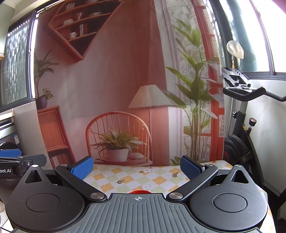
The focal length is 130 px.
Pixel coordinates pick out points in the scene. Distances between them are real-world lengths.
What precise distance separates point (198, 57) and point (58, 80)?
0.894 metres

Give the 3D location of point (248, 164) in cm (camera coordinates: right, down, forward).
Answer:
(74.9, 26.4, 63.1)

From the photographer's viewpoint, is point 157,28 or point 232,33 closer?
point 157,28

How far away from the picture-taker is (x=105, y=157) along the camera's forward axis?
892 millimetres

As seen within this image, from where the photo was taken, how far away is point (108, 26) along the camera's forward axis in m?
0.634

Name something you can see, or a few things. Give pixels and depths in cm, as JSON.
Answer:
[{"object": "printed backdrop", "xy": [116, 89], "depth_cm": 73.9}]

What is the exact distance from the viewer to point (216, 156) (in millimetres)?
808

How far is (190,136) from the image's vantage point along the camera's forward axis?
2.676 ft

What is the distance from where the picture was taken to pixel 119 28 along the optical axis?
0.639 meters

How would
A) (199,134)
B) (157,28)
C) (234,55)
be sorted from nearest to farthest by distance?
(157,28) → (199,134) → (234,55)

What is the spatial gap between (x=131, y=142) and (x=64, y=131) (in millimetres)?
463

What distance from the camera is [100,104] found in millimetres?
762

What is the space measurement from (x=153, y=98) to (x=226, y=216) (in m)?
0.745

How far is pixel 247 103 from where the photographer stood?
0.639m

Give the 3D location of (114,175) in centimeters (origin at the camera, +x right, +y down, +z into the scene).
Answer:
(-12.2, 27.9, 69.4)

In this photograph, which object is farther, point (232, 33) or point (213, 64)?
point (232, 33)

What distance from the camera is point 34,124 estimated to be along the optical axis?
1131 millimetres

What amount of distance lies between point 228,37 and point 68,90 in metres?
1.652
